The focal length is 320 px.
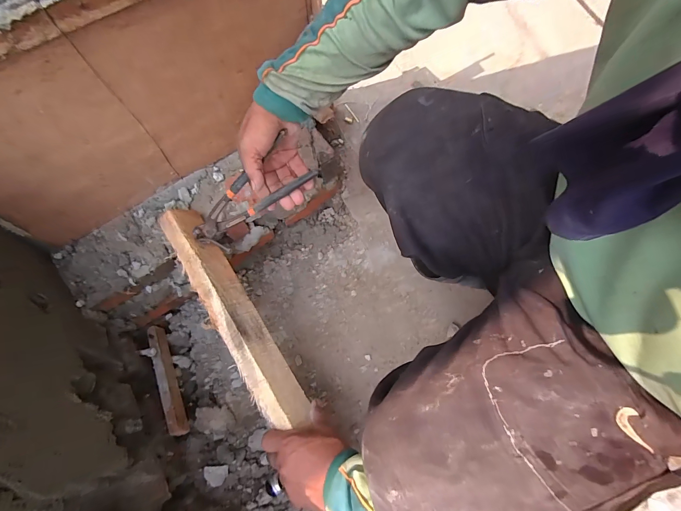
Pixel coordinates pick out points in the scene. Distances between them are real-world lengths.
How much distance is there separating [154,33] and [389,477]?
52.6 cm

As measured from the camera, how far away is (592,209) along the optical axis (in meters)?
0.165

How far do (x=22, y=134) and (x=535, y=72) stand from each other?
1.031 metres

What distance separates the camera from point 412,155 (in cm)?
28.9

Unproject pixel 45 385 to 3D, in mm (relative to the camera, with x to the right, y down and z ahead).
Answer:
(-343, 151, 375)

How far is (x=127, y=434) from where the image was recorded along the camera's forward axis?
1.454 feet

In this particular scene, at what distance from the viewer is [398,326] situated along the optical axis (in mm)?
654

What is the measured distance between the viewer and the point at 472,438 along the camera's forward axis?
0.241 meters

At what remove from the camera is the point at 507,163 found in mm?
300

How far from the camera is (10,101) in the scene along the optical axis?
36.0 cm

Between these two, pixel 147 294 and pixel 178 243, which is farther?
pixel 147 294

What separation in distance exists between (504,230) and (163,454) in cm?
60.3

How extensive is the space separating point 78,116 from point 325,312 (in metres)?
0.498

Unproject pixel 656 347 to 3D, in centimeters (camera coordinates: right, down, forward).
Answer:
(21.2, 6.2, 21.7)

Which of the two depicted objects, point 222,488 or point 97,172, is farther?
point 222,488

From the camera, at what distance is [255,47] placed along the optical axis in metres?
0.475

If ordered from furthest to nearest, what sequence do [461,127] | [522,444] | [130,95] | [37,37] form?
[130,95] → [37,37] → [461,127] → [522,444]

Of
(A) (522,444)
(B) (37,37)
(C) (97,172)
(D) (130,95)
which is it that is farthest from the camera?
(C) (97,172)

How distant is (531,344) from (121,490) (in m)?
0.501

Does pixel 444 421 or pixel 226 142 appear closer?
pixel 444 421

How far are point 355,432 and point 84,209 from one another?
602mm

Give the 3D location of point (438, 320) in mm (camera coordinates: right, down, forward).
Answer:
(196, 130, 646)

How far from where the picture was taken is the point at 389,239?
710mm
